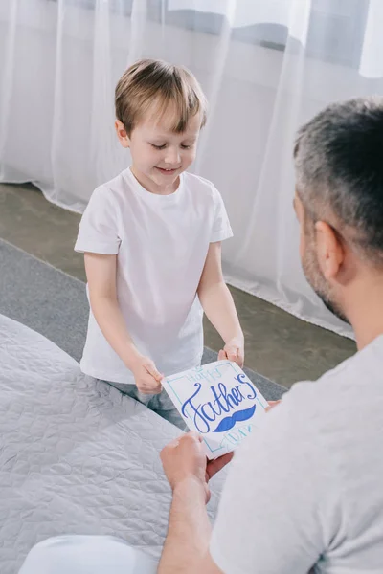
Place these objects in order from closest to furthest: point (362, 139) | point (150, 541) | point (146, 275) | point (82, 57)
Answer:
point (362, 139) → point (150, 541) → point (146, 275) → point (82, 57)

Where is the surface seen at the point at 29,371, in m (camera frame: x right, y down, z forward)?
(-0.35, 0.18, 1.66)

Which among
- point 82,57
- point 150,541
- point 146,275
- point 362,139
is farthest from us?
point 82,57

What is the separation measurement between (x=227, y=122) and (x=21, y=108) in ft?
4.19

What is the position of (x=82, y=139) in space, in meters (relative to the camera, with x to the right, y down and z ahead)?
(-0.49, -0.67, 3.49)

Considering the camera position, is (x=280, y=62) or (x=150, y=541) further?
(x=280, y=62)

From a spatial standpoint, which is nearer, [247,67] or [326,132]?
[326,132]

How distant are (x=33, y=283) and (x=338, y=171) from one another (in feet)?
7.04

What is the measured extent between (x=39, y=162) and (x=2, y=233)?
2.04 feet

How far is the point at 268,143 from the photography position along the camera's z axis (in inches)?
108

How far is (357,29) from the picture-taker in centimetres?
240

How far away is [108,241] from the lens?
1.54 m

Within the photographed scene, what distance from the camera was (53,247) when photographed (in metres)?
3.15

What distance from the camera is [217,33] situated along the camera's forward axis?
111 inches

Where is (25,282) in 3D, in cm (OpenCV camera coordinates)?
(-61, -2, 286)

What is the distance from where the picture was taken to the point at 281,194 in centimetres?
276

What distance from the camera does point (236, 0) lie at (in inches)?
105

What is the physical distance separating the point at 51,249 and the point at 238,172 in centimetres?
82

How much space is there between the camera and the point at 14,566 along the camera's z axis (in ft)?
3.94

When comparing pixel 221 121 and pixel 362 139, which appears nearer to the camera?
pixel 362 139

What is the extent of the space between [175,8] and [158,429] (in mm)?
1897

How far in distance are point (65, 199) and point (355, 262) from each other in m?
2.82

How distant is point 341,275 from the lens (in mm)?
896
